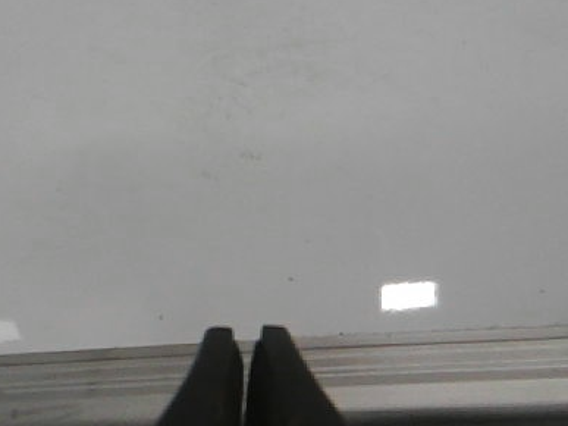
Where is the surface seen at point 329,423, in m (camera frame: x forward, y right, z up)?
(0.086, 0.005, -0.024)

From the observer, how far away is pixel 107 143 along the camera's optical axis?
8.11 inches

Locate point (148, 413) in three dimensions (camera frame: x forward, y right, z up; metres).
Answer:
(0.176, -0.033, -0.048)

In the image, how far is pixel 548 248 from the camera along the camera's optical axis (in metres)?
0.193

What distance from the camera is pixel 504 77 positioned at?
0.195 metres

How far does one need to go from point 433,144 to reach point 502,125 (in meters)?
0.018

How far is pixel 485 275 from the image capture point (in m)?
0.194

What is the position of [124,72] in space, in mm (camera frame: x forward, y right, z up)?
(206, -46, 41)

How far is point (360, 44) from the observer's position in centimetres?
19.9

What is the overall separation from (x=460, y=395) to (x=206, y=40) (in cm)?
11.6

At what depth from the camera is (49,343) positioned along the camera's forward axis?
206mm

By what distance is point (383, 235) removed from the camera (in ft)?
0.648

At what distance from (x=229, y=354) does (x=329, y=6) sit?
0.417 feet

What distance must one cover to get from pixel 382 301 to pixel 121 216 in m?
0.077

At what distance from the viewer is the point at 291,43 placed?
202 mm

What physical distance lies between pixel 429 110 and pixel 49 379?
0.122 meters

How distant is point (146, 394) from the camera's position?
0.181 metres

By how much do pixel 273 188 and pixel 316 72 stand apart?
0.034 meters
